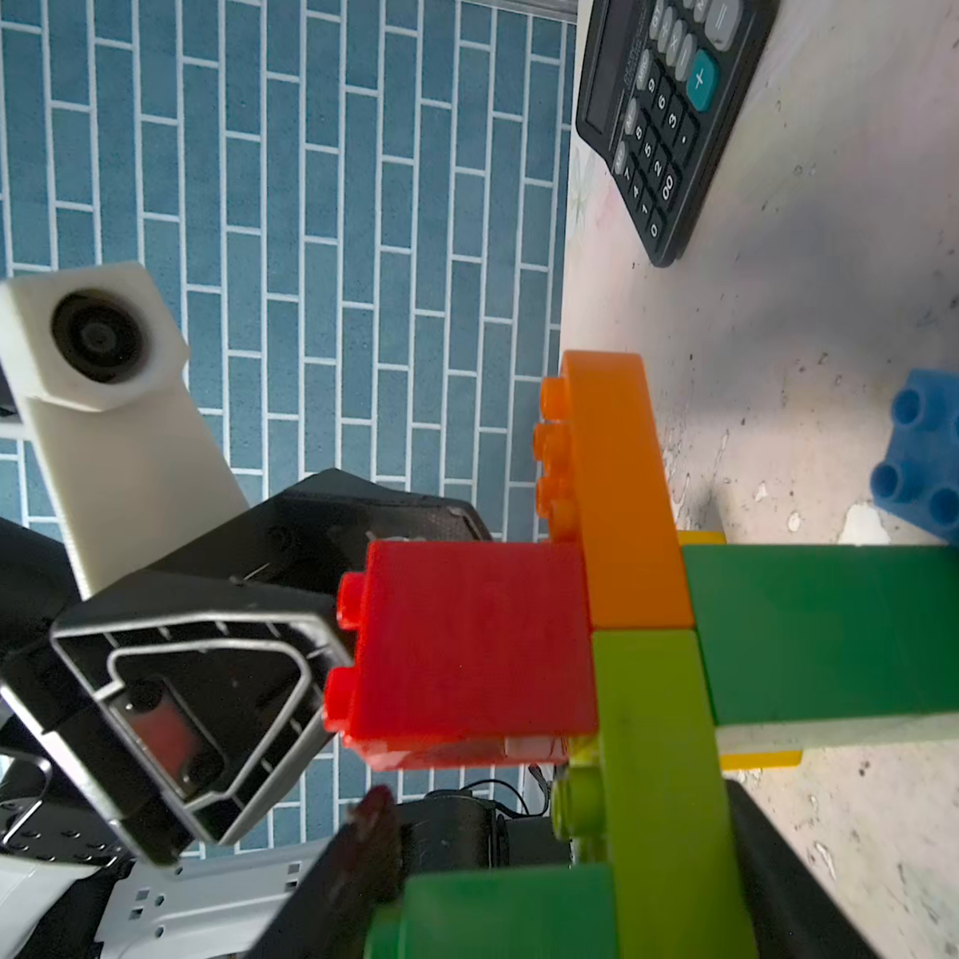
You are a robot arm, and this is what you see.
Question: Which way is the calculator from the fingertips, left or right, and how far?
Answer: 6.1 cm to the right

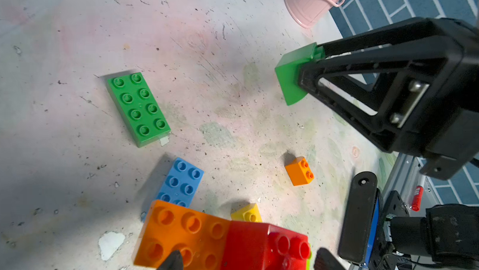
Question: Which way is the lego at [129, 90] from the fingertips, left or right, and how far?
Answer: 11.6 cm to the left

